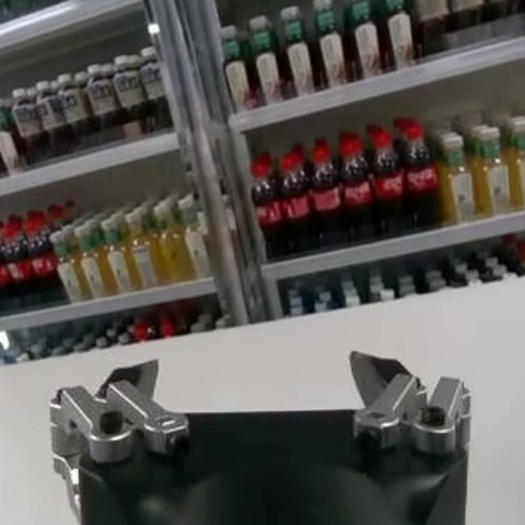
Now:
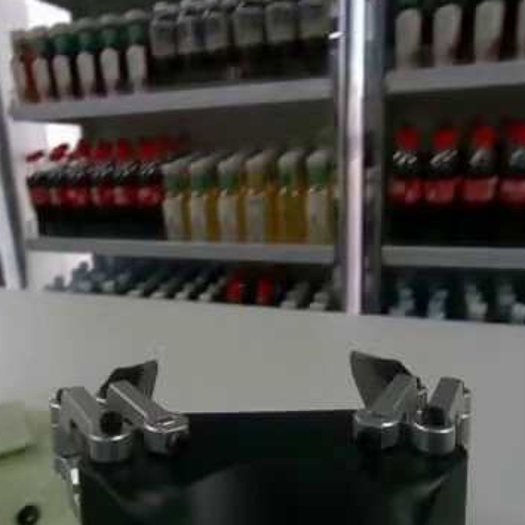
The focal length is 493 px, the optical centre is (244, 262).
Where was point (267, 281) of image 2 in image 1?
[170, 320]
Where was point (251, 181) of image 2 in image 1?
[133, 233]
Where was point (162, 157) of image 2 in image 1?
[50, 227]
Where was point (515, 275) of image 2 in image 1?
[384, 264]
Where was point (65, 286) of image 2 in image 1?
out of view
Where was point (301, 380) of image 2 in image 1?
[158, 392]
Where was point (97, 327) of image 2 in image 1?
out of view
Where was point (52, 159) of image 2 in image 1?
out of view
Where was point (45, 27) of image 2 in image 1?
out of view
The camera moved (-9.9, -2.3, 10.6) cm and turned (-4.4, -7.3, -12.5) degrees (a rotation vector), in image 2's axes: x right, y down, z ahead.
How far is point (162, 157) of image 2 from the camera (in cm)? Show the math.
In image 1: (50, 227)
Lens distortion: small
Corrected for the turn = (50, 227) rotated by (4.4, 7.3, 12.5) degrees = (133, 158)
Shift in x = 133 - 162 = -29 px
Pixels from centre = 133 - 244 = -111 px
Depth = (focal length * move right - pixels from centre * move ahead) / shift = (493 * (-9.9) - (-111) * 10.6) / (-29) = (-4880.7 - (-1176.6)) / (-29) = -3704.1 / (-29) = 127.7 cm
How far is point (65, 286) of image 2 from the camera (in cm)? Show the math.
In image 1: out of view, so can't triangulate
Depth ≈ 143.1 cm
